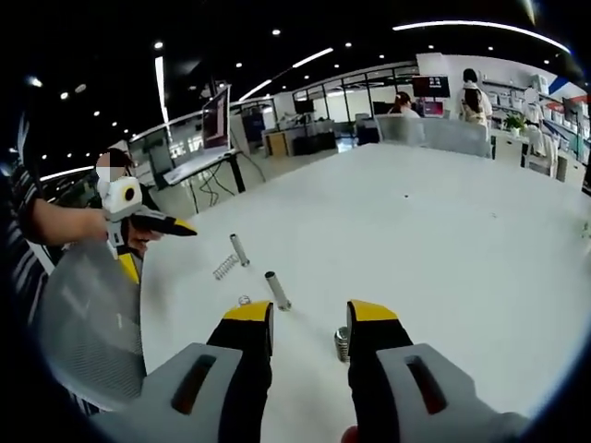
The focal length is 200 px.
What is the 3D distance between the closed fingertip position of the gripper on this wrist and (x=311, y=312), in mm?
96

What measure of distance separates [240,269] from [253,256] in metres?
0.04

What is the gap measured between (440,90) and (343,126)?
10.064ft

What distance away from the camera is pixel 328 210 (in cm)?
42.3

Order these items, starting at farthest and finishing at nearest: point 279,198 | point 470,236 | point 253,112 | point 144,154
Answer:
point 253,112, point 144,154, point 279,198, point 470,236

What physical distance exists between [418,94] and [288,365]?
3.96m

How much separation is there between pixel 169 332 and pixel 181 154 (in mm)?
5375

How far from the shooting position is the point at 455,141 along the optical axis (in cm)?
70.0

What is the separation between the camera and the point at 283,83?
4755 millimetres

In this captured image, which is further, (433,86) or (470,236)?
(433,86)

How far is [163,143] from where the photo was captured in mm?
3935

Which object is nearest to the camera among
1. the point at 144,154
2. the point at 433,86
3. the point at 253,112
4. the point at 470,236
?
the point at 470,236

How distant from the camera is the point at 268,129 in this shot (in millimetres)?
5052

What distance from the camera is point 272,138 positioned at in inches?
184.02

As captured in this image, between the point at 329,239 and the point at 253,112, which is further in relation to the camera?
the point at 253,112

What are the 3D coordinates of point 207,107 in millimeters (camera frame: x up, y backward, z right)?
(511, -715, -433)

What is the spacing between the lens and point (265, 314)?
0.09 meters

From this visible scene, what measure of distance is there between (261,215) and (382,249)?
298mm

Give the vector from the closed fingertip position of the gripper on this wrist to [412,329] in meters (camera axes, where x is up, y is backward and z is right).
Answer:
(-0.052, -0.029, 0.109)

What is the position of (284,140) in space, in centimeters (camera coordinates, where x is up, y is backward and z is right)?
(197.4, -464.2, -42.9)

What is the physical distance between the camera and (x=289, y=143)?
4619 mm

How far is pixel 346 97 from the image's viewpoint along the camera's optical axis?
4595 mm

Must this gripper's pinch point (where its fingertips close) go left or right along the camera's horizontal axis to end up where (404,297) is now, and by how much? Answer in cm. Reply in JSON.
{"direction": "right", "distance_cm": 11.5}

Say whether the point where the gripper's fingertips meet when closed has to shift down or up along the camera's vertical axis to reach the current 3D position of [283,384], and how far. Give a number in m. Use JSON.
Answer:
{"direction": "down", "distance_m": 0.094}

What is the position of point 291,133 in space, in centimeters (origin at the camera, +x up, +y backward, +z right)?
(215.4, -458.3, -26.7)

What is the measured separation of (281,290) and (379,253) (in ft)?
0.51

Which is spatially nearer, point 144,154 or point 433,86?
point 433,86
